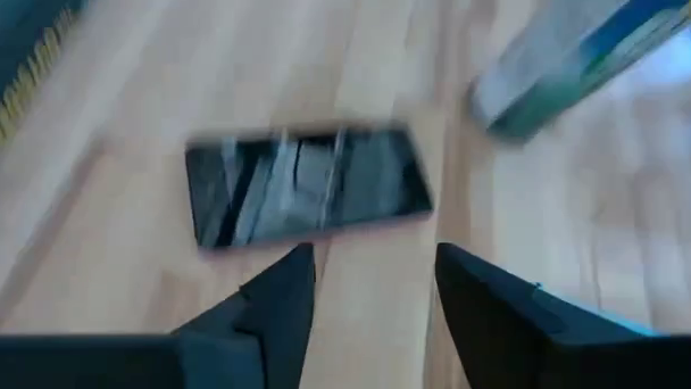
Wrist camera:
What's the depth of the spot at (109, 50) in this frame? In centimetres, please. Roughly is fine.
Depth: 23 centimetres.

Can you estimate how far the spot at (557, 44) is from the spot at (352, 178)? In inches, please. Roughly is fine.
Estimated: 6 inches.

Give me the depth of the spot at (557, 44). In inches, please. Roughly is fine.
9 inches.

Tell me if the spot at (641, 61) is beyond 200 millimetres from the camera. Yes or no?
yes

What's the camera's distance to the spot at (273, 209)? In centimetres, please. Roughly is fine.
Roughly 22 centimetres.

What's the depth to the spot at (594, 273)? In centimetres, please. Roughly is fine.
Roughly 26 centimetres from the viewpoint.

